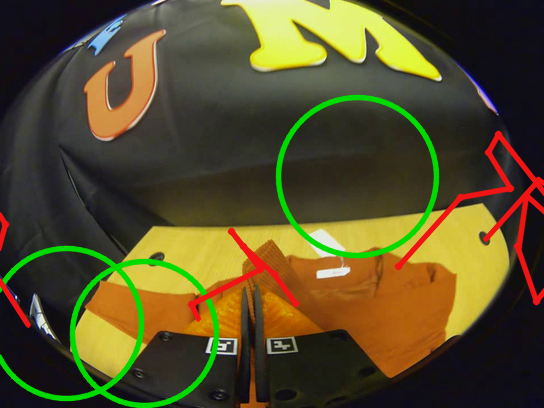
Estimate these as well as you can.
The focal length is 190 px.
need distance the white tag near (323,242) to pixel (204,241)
About 11.6 inches apart.
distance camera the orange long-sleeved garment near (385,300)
The orange long-sleeved garment near (385,300) sits about 8.1 inches away.
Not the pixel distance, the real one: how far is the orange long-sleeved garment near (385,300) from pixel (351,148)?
I'd say 12.0 inches.
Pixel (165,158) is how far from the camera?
Roughly 13.8 inches from the viewpoint.
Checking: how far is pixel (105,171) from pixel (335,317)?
Approximately 27.4 inches.
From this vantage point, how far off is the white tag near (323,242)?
Maybe 14.7 inches.
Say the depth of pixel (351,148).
Estimated at 12.1 inches.
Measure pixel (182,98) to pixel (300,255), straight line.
Straight line: 16.7 inches.
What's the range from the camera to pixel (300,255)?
It's 14.0 inches away.
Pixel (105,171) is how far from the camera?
Estimated at 14.7 inches.
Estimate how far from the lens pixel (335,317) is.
Roughly 8.0 inches from the viewpoint.
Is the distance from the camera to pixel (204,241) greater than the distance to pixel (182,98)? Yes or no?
yes
